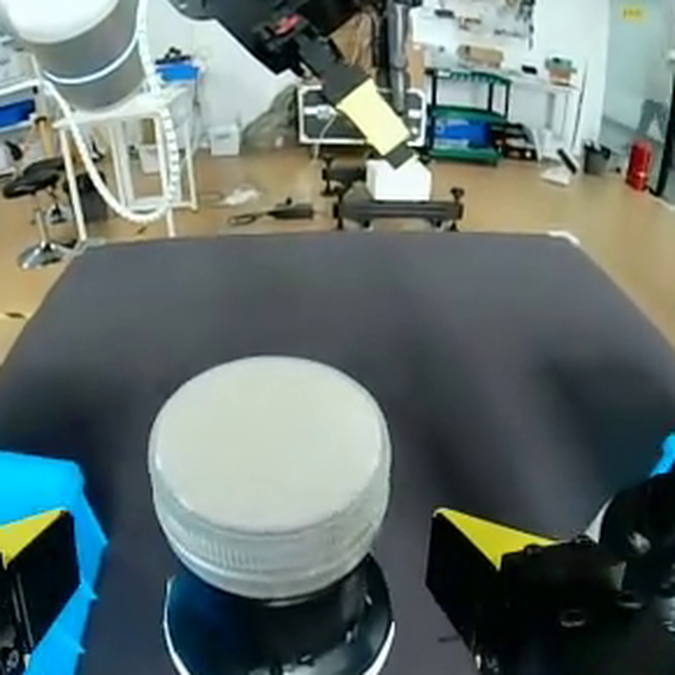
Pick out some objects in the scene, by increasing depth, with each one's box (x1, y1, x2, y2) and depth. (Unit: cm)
- black stool: [2, 160, 74, 269], 215.4 cm
- blue plastic bin: [155, 60, 199, 84], 265.3 cm
- red fire extinguisher: [626, 139, 652, 193], 312.0 cm
- white storage bin: [209, 123, 241, 158], 372.9 cm

